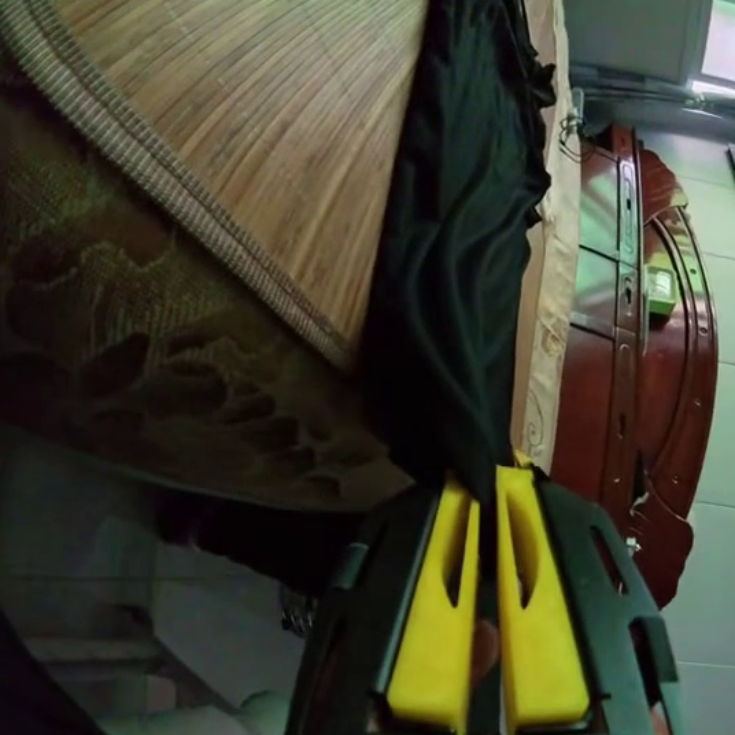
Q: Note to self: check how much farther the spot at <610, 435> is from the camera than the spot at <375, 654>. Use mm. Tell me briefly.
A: That's about 945 millimeters.
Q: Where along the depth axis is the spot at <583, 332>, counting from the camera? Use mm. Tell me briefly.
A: 1151 millimeters or so.
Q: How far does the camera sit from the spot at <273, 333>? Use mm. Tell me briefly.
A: Approximately 178 millimeters.
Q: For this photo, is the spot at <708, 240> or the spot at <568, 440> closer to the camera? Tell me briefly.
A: The spot at <568, 440> is nearer.
